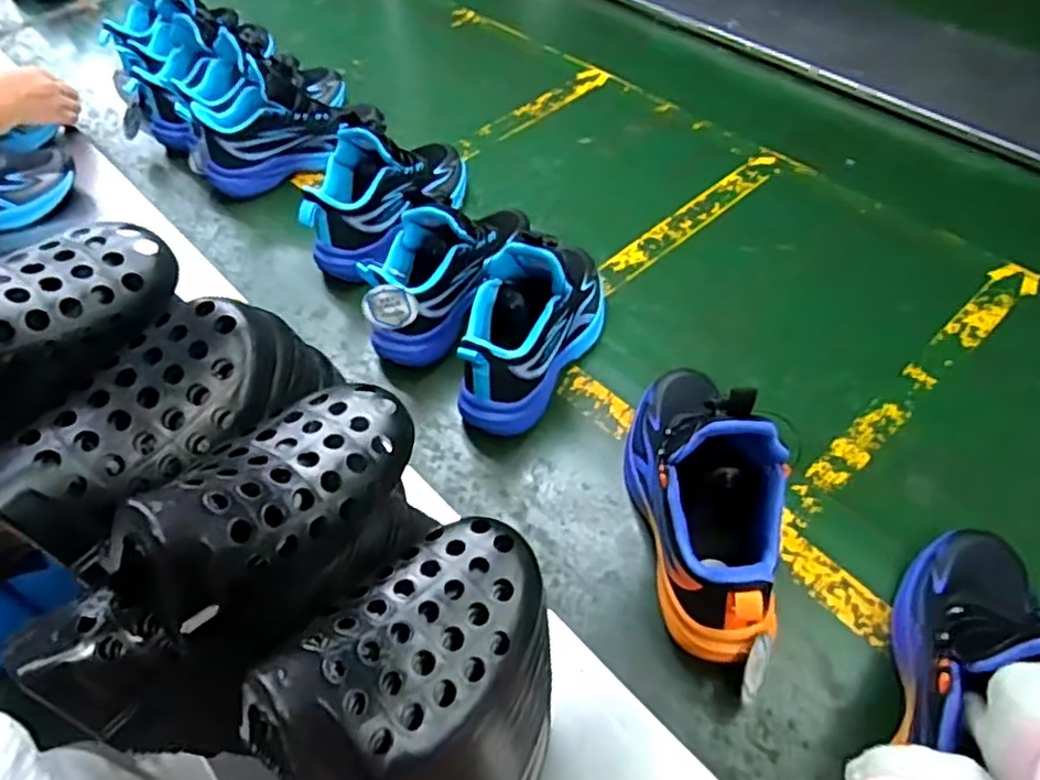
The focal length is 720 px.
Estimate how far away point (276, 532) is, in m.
0.300
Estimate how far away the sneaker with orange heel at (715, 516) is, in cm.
52.4
